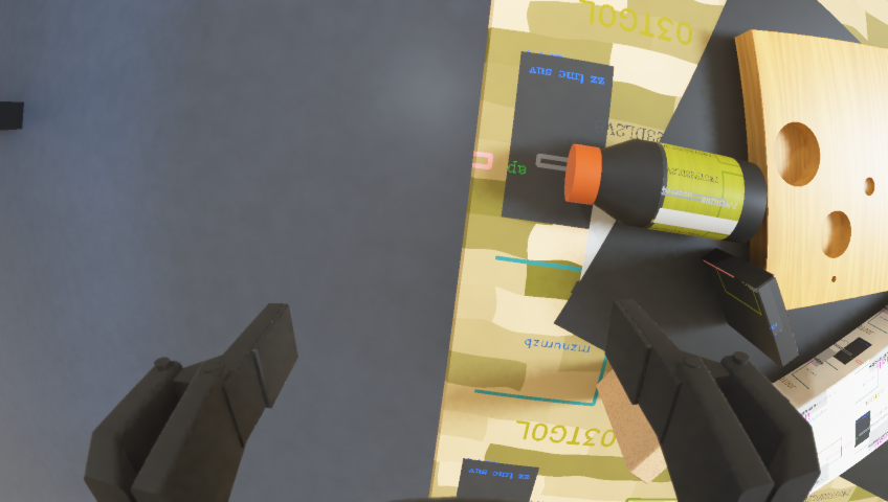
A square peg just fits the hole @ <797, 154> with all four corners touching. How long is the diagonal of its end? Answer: Approximately 3.9 cm
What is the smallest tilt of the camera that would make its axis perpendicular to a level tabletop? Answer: Approximately 13 deg
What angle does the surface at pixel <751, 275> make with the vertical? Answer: Approximately 0 deg
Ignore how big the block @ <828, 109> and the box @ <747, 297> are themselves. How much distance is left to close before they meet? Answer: Approximately 0.5 cm
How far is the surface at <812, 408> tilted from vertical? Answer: Approximately 89 deg
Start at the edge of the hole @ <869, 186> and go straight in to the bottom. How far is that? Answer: Approximately 0.4 cm
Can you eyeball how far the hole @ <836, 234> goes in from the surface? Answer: Approximately 1.0 cm
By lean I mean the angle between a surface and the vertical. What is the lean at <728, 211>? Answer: Approximately 75 deg
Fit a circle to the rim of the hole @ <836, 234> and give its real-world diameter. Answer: Approximately 3.1 cm
